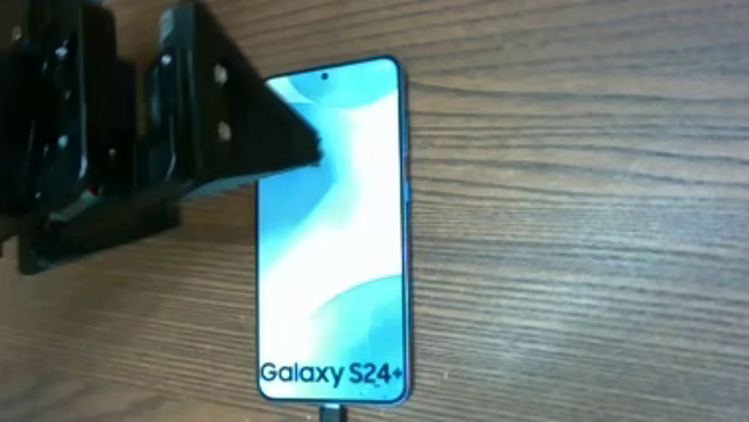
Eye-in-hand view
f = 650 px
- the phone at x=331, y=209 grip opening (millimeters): 74
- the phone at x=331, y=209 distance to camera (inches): 11.9
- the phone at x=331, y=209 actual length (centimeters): 15.8
